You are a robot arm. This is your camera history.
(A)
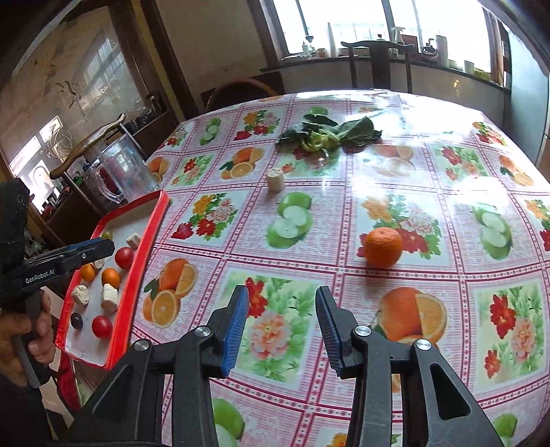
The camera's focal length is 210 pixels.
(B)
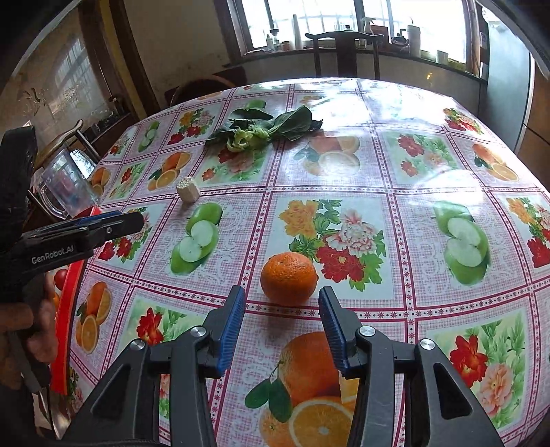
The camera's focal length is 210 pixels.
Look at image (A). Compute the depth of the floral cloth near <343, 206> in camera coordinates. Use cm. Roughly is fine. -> 23 cm.
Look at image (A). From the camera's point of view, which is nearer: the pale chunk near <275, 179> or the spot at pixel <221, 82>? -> The pale chunk near <275, 179>.
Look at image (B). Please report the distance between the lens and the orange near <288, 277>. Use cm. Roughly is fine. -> 12 cm.
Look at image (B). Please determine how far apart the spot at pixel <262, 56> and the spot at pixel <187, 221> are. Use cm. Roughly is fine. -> 149 cm.
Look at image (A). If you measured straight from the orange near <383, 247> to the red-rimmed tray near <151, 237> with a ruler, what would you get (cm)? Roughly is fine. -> 29 cm.
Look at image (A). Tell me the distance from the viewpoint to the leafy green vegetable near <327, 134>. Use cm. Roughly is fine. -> 29 cm.
